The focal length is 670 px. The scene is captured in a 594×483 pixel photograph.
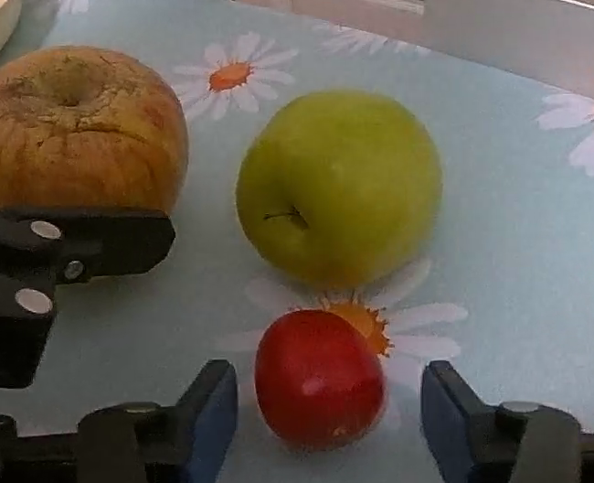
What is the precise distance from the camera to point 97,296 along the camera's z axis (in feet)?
0.676

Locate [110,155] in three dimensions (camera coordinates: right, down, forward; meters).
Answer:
(-0.049, -0.022, 0.172)

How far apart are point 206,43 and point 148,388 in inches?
6.51

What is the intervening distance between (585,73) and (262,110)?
0.393 ft

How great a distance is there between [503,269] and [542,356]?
0.100 ft

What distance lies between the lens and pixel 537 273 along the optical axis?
0.188 metres

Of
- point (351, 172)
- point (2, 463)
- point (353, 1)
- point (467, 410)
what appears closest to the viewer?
point (2, 463)

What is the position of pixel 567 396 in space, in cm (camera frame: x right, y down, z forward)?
(6.9, 4.0, 16.2)

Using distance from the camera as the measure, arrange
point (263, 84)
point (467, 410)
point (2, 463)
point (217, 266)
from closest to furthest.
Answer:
point (2, 463) → point (467, 410) → point (217, 266) → point (263, 84)

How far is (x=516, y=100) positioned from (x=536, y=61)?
0.056 ft

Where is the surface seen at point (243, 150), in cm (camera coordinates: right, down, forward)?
(-1.9, -3.2, 24.0)

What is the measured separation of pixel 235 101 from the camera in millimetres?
258

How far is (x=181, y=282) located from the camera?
0.205 metres

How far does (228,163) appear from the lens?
236mm

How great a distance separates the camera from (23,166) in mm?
164

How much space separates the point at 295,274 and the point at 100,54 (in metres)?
0.090

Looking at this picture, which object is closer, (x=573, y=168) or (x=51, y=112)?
(x=51, y=112)

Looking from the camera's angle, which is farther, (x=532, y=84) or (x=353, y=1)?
(x=353, y=1)

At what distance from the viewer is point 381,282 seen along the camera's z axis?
0.638 feet

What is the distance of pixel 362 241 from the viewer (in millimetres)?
164

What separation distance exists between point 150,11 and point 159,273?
0.542 feet

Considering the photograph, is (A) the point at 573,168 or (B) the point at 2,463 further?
(A) the point at 573,168

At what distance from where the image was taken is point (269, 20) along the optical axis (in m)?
0.291
